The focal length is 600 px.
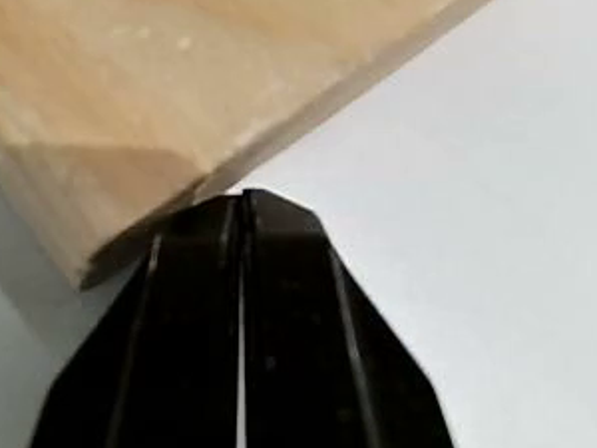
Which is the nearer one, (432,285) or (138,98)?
(138,98)

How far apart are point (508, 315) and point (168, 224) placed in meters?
0.068

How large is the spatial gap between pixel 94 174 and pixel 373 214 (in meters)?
0.055

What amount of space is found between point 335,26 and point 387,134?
0.098 ft

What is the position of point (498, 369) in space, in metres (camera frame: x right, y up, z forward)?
(0.035, -0.025, 0.114)

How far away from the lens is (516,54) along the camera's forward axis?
0.446ft

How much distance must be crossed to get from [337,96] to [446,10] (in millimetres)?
26

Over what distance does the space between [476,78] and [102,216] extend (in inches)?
3.46

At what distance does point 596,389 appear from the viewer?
0.118 metres

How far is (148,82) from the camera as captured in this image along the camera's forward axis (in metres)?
0.087

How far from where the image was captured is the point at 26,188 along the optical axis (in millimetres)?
83

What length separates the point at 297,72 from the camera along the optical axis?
0.094m

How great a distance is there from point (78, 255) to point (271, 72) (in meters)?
0.040

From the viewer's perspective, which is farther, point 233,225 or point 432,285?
point 432,285

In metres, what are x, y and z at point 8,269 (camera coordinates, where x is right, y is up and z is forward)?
(-0.048, -0.008, 0.098)

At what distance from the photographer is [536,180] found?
0.417 feet

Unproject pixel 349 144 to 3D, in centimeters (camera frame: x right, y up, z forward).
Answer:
(1.0, 1.6, 11.9)

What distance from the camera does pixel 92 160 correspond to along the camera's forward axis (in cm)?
8.1

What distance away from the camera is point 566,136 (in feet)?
0.434

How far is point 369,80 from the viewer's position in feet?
0.380
